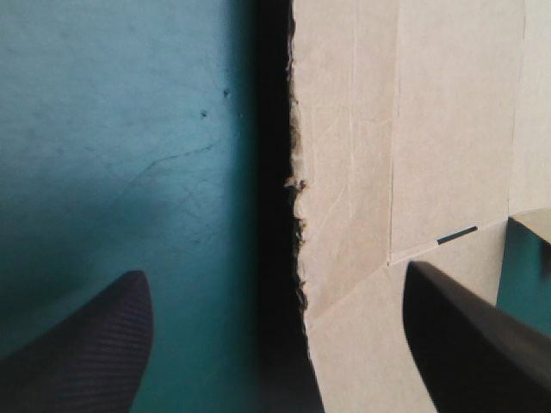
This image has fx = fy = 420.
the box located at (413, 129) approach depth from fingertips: 14.9 cm
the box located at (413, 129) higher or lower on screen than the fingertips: higher
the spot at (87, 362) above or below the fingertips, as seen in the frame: below
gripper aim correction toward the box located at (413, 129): right: 8.4 cm, up: 1.3 cm
